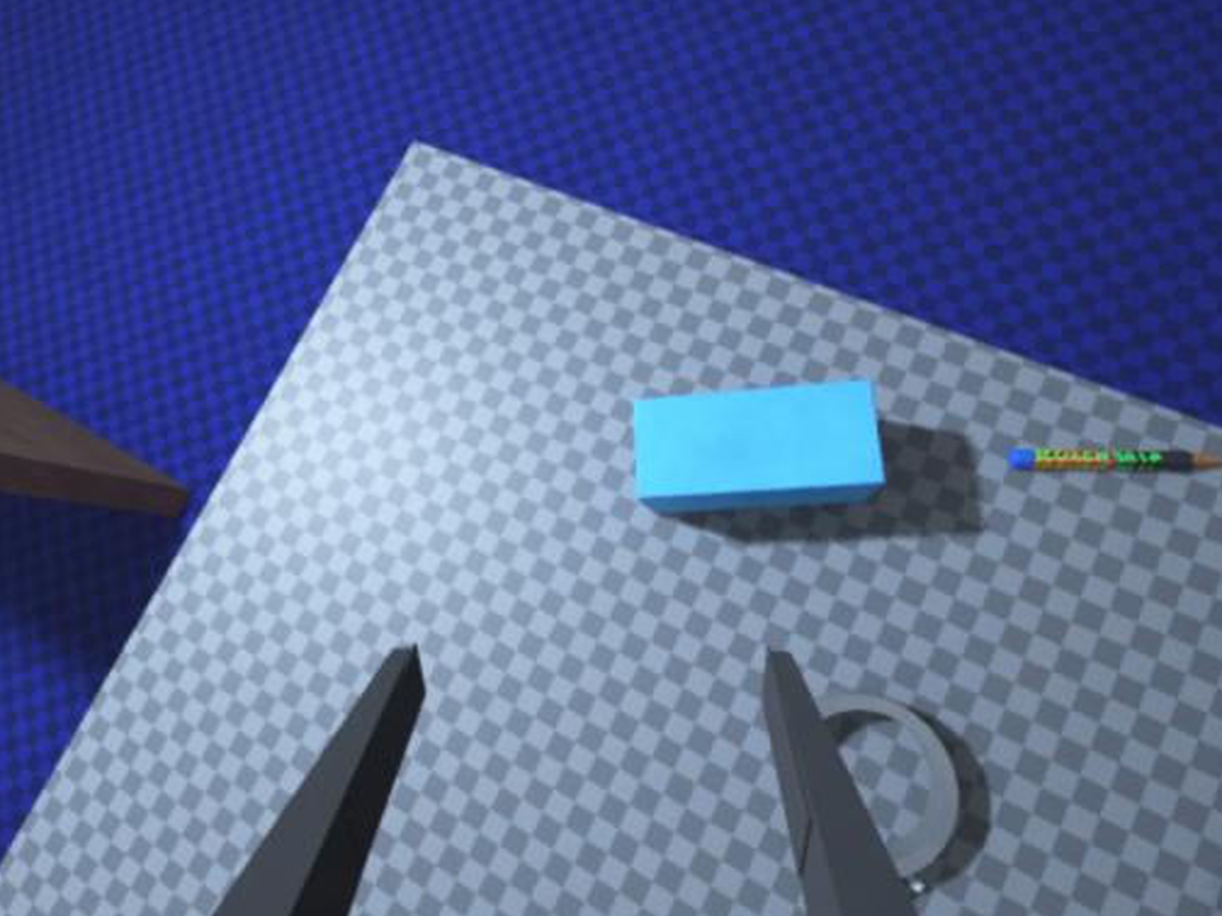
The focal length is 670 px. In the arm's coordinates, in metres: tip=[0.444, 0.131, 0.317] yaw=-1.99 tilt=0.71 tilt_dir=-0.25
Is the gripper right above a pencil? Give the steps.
Pencil: at (1111, 460)
Where the gripper would land, going straight down: (690, 620)
Error right in the image ~ 0.244 m
Error up in the image ~ 0.092 m
Image right, in the arm's axes = (cos(yaw), sin(yaw)) = (cos(-1.99), sin(-1.99)) = (-0.407, -0.913)
Image up, in the arm's axes = (-sin(yaw), cos(yaw)) = (0.913, -0.407)
Move = error right * image right + error up * image up = 0.244 * (-0.407, -0.913) + 0.092 * (0.913, -0.407) = (-0.015, -0.260) m
New position = tip + move = (0.444, 0.131) + (-0.015, -0.260) = (0.429, -0.129) m
Distance to move = sqrt((-0.015)**2 + (-0.260)**2) = 0.260 m
Lined up (within 0.02 m)? 0.260 >= 0.02, so no
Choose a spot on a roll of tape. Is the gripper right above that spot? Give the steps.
Roll of tape: at (938, 773)
Where the gripper would land, going straight down: (690, 620)
Error right in the image ~ 0.131 m
Error up in the image ~ -0.076 m
Image right, in the arm's axes = (cos(yaw), sin(yaw)) = (cos(-1.99), sin(-1.99)) = (-0.407, -0.913)
Image up, in the arm's axes = (-sin(yaw), cos(yaw)) = (0.913, -0.407)
Move = error right * image right + error up * image up = 0.131 * (-0.407, -0.913) + (-0.076) * (0.913, -0.407) = (-0.123, -0.089) m
New position = tip + move = (0.444, 0.131) + (-0.123, -0.089) = (0.321, 0.042) m
Distance to move = sqrt((-0.123)**2 + (-0.089)**2) = 0.152 m
Lined up (within 0.02 m)? 0.152 >= 0.02, so no
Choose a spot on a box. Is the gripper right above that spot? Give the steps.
Box: at (759, 448)
Where the gripper would land, going straight down: (690, 620)
Error right in the image ~ 0.044 m
Error up in the image ~ 0.093 m
Image right, in the arm's axes = (cos(yaw), sin(yaw)) = (cos(-1.99), sin(-1.99)) = (-0.407, -0.913)
Image up, in the arm's axes = (-sin(yaw), cos(yaw)) = (0.913, -0.407)
Move = error right * image right + error up * image up = 0.044 * (-0.407, -0.913) + 0.093 * (0.913, -0.407) = (0.067, -0.078) m
New position = tip + move = (0.444, 0.131) + (0.067, -0.078) = (0.511, 0.053) m
Distance to move = sqrt(0.067**2 + (-0.078)**2) = 0.103 m
Lined up (within 0.02 m)? 0.103 >= 0.02, so no
